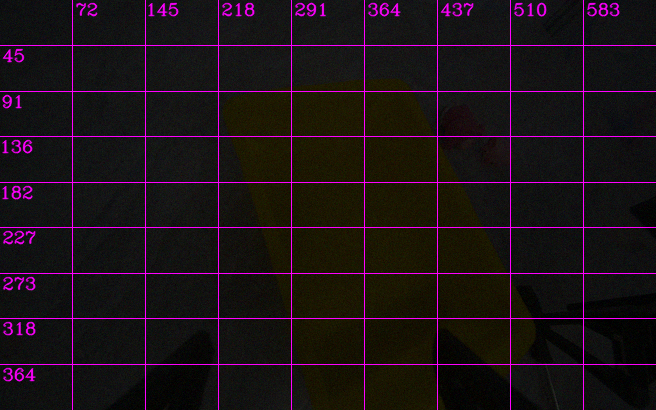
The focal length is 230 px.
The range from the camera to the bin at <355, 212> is 24.7 cm.
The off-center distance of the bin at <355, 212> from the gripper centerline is 3.6 cm right.
